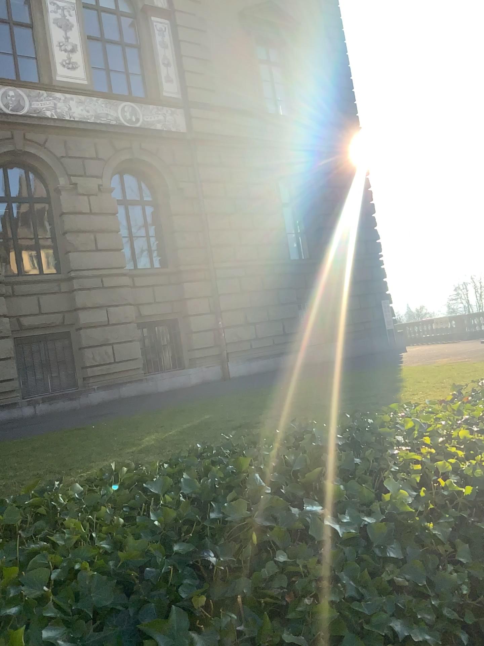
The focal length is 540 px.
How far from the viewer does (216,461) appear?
142cm

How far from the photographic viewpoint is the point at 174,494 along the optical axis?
1.18 m

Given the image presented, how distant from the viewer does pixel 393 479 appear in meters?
1.27

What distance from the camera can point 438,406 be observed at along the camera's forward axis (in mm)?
1840

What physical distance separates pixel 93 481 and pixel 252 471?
44 cm

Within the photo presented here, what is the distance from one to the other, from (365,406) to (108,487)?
0.95 m

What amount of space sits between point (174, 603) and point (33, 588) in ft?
0.76

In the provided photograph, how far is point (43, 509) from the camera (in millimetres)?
1277

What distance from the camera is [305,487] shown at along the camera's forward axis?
1247 millimetres

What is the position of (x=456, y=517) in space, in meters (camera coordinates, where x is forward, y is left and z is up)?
(1.16, -0.47, -0.43)

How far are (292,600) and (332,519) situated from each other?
225mm

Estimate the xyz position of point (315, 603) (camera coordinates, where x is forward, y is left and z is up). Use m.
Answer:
(0.89, -0.12, -0.48)

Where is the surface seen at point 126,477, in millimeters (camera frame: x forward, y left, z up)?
(1465, 313, -439)

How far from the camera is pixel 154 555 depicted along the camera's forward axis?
3.22 feet

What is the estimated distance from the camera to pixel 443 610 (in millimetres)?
959

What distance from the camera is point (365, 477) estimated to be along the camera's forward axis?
1.27m
